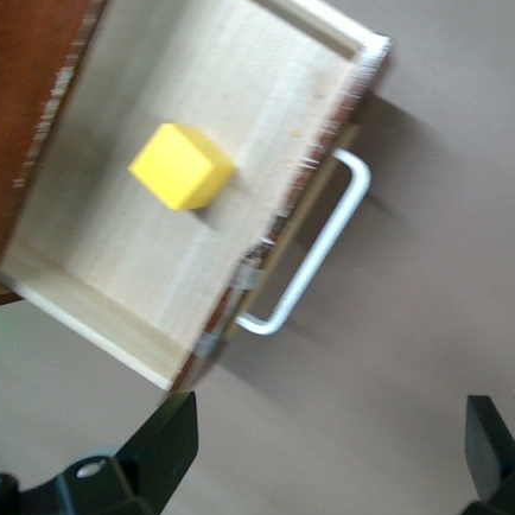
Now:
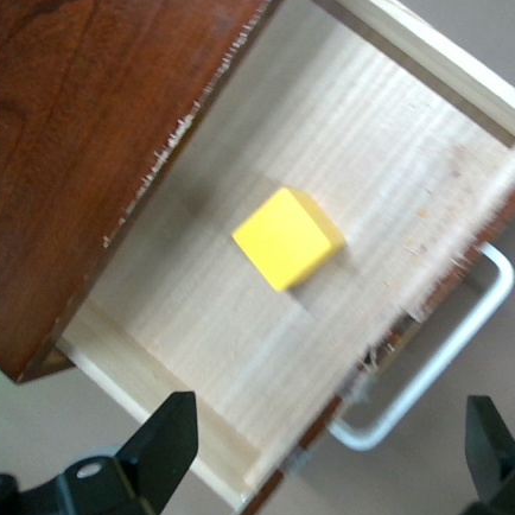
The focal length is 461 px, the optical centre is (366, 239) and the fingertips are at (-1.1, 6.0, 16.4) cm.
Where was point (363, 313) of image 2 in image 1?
[253, 224]
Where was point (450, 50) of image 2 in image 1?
out of view
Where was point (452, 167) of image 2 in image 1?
[315, 91]
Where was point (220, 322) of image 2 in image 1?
[144, 250]
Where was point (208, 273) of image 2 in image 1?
[127, 210]
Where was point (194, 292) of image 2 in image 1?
[118, 228]
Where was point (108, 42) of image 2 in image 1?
out of view
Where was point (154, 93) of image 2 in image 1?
[34, 50]
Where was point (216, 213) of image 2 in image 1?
[124, 156]
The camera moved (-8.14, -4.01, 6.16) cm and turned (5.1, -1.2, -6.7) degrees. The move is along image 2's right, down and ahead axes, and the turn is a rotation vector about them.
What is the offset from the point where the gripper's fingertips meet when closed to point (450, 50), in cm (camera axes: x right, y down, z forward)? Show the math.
Match in image 1: out of view, so can't triangulate
Depth ≈ 27.0 cm
Right of the camera = (x − centre x) × depth ÷ focal length = (450 − 366) × 27.0 ÷ 461 = 4.9 cm
Down from the camera = (y − centre y) × depth ÷ focal length = (50 − 239) × 27.0 ÷ 461 = -11.1 cm
Offset = (right, down, depth) − fingertips = (4.9, -11.1, 27.0) − (-1.1, 6.0, 16.4) = (6.0, -17.1, 10.6) cm
Is that point where the fingertips would close? no
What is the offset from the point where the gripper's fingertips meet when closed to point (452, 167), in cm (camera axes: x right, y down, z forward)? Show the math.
Match in image 1: (315, 91)
Lens distortion: small
Without the rotation = (315, 91) rotated by (-5.1, 1.2, 6.7) degrees = (341, 131)
Parallax in x = 341 − 452 = -111 px
Pixels from centre = 341 − 366 = -25 px
Depth = (focal length × move right − pixels from centre × move ahead) ÷ parallax = (461 × (-8.14) − (-25) × 6.16) ÷ (-111) = (-3752.54 − (-154)) ÷ (-111) = -3598.54 ÷ (-111) = 32.4 cm
Right of the camera = (x − centre x) × depth ÷ focal length = (452 − 366) × 32.4 ÷ 461 = 6.0 cm
Down from the camera = (y − centre y) × depth ÷ focal length = (167 − 239) × 32.4 ÷ 461 = -5.1 cm
Offset = (right, down, depth) − fingertips = (6.0, -5.1, 32.4) − (-1.1, 6.0, 16.4) = (7.1, -11.1, 16.0) cm
Is that point where the fingertips would close? no
